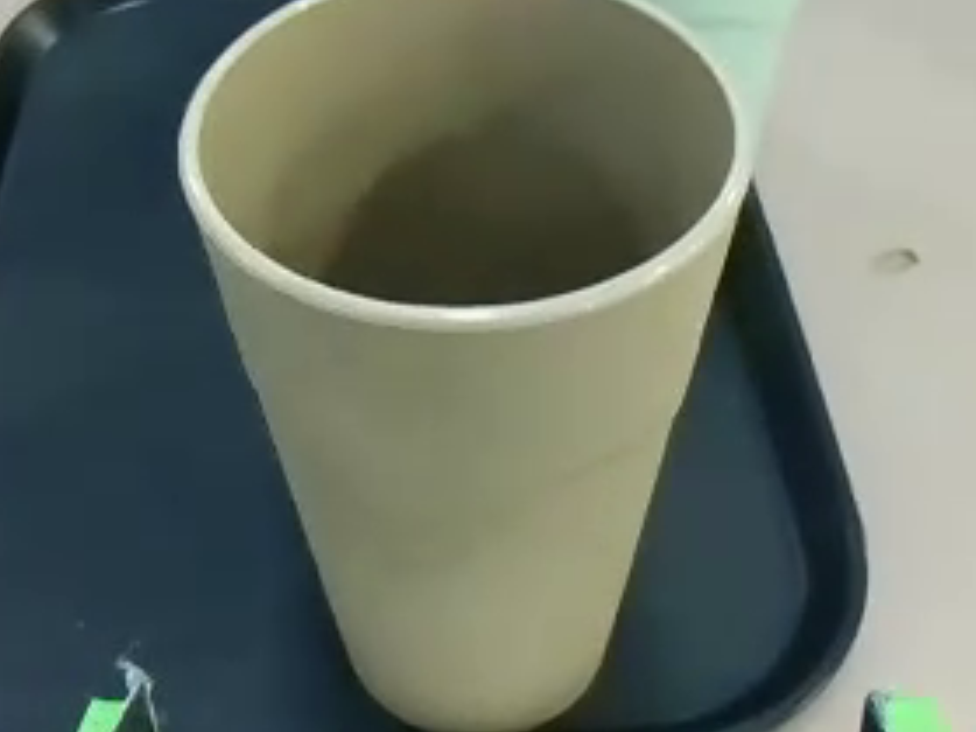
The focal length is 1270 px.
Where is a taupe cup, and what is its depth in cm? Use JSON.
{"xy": [463, 176], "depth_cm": 24.8}
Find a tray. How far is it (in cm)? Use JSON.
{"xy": [75, 506], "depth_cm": 32.7}
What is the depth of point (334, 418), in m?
0.19
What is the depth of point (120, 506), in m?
0.33
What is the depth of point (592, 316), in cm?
16.5
